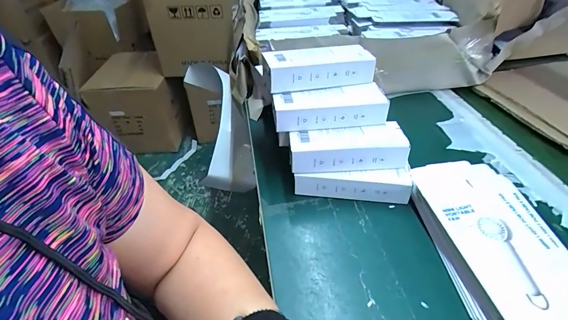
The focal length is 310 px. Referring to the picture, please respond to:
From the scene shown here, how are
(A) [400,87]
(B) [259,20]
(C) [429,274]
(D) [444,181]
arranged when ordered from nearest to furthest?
(C) [429,274] → (D) [444,181] → (A) [400,87] → (B) [259,20]

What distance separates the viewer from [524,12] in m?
0.620

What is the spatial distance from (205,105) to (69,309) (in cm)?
160.9

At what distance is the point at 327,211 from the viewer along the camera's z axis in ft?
1.449

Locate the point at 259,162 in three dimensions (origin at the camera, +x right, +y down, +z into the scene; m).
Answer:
(-0.041, 0.004, 0.536)

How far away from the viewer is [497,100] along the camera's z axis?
630 millimetres

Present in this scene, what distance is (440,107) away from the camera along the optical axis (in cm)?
63.6

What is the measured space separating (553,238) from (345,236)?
0.229m

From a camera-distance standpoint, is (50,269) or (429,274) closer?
(50,269)

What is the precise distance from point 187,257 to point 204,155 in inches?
60.45

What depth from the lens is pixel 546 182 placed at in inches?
18.45

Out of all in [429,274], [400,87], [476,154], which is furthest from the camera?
[400,87]

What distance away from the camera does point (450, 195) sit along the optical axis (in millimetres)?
399

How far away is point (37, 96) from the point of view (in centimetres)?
16.8

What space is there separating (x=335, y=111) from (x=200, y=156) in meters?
1.462

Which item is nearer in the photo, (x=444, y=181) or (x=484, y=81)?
(x=444, y=181)

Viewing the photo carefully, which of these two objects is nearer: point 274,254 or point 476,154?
point 274,254

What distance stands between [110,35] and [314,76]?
2.035 meters

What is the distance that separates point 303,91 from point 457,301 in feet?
1.070

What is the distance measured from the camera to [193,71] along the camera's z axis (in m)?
1.287

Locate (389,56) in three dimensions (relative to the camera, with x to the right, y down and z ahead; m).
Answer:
(0.205, -0.201, 0.611)

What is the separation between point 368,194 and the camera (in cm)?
44.2

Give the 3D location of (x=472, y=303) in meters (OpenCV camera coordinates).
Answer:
(0.196, 0.149, 0.326)
